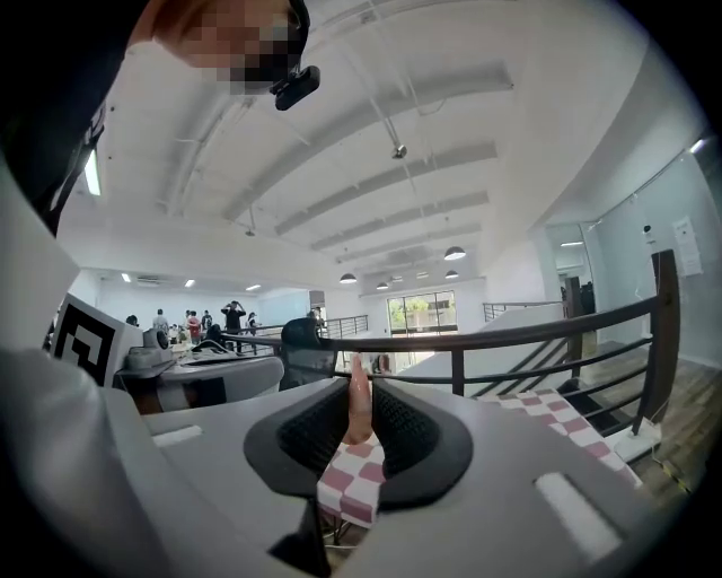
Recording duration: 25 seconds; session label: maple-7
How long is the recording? 25 seconds
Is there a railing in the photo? Yes, there is.
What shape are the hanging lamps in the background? Dome-shaped
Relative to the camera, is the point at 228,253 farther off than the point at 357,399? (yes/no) yes
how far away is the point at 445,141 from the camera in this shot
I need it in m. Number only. 2.11
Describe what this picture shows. A gripper with two black textured fingers holds a slim pinkish object above a checkered cloth, in a bright upper-floor room with people in the background.
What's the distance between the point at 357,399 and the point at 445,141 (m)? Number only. 3.56
